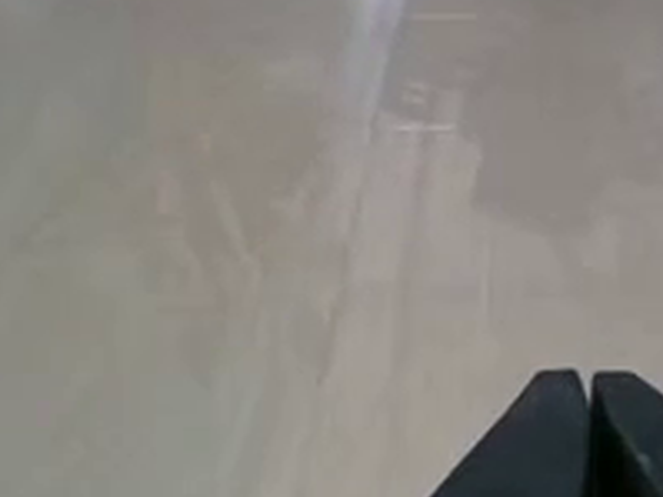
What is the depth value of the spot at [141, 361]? roughly 29.5cm
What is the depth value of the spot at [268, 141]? roughly 37.3cm
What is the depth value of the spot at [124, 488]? roughly 26.2cm
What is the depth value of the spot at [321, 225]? roughly 33.2cm
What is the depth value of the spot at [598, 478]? roughly 8.6cm
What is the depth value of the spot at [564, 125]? roughly 36.3cm
